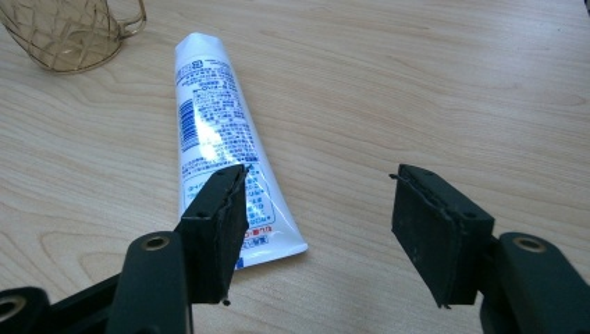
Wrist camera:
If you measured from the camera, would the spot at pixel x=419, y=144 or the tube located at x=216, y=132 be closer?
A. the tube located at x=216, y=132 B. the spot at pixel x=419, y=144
A. the tube located at x=216, y=132
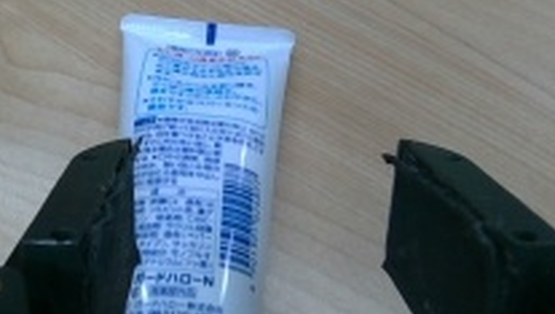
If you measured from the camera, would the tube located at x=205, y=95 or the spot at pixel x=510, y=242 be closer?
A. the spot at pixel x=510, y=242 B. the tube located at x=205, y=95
A. the spot at pixel x=510, y=242
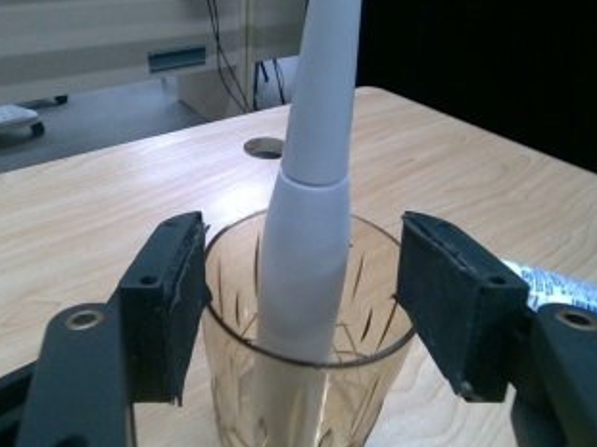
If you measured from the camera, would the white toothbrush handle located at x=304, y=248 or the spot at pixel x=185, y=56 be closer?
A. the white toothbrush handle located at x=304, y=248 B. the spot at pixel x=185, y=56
A. the white toothbrush handle located at x=304, y=248
